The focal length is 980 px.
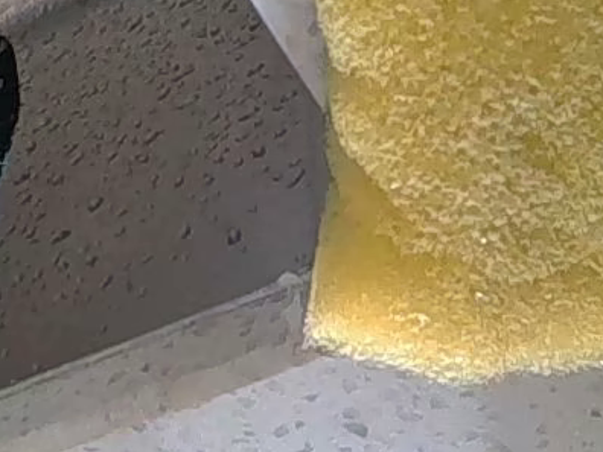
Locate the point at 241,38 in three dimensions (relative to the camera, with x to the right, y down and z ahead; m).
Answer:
(-0.016, -0.048, 0.249)

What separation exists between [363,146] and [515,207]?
21 mm

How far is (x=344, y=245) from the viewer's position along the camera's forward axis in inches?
5.13

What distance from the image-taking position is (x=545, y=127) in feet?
0.380

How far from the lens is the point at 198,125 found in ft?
0.743

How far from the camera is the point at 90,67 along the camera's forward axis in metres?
0.288

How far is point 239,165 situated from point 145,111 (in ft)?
0.169

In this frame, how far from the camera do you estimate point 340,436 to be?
0.174 metres

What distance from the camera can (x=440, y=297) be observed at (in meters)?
0.131

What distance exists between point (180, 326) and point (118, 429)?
0.068 feet

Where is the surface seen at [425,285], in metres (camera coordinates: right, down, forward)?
(0.016, 0.008, 0.130)

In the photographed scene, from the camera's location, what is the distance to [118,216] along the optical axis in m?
0.217

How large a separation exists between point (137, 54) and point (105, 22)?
39 mm

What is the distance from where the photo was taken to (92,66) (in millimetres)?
289

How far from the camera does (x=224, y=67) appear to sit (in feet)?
0.791

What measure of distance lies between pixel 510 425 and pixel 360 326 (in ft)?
0.164

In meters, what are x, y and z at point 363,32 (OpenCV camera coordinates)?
(0.007, -0.022, 0.112)
